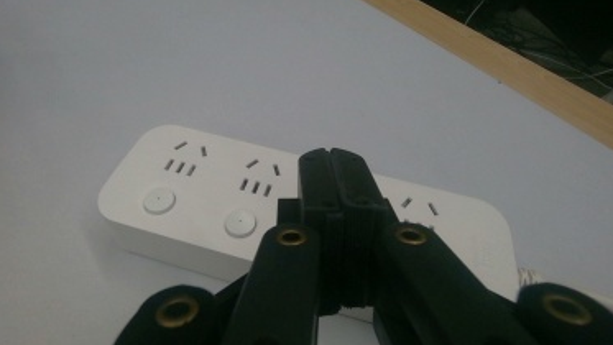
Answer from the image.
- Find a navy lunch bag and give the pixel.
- I don't see a navy lunch bag.
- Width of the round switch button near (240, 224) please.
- About 1.5 centimeters.
